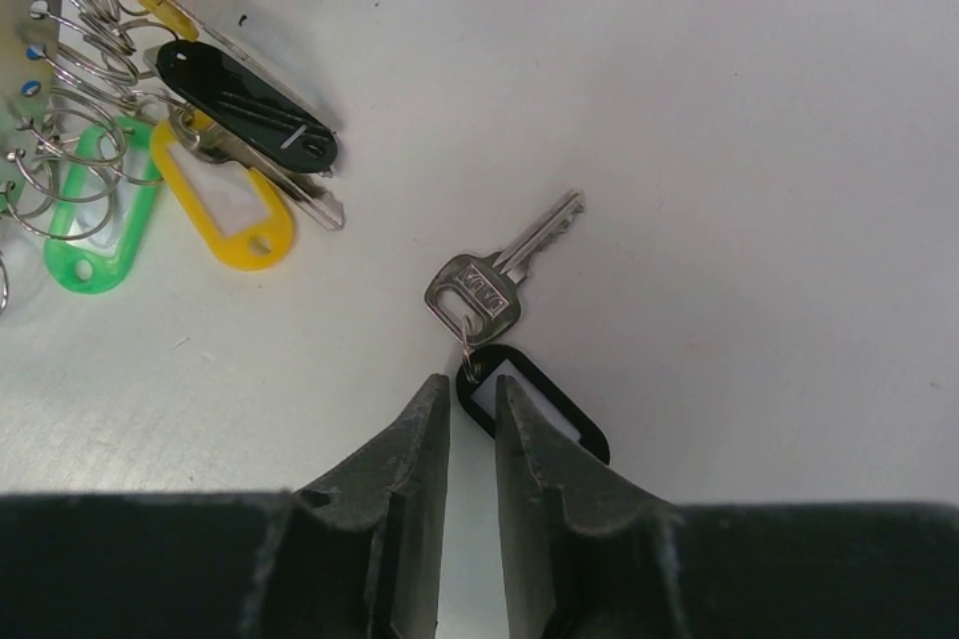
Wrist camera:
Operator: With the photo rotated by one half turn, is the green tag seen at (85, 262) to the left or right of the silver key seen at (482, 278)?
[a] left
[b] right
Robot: b
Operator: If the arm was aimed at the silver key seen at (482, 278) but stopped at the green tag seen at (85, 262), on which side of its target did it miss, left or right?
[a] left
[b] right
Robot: a
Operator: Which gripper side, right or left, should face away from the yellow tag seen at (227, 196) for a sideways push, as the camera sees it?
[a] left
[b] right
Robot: b
